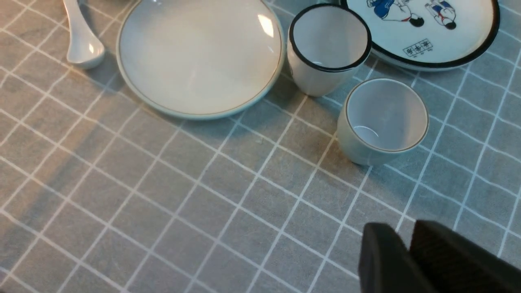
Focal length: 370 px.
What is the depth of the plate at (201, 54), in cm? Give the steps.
True size ≈ 17.5 cm
Opposite edges: (117, 59), (283, 59)
Size in pixels = 283 − 117 = 166 px
Distance = focal length × true size ÷ size in pixels = 370 × 17.5 ÷ 166 = 39.0 cm
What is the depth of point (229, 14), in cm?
42.7
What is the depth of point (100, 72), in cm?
40.4
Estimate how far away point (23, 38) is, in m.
0.413
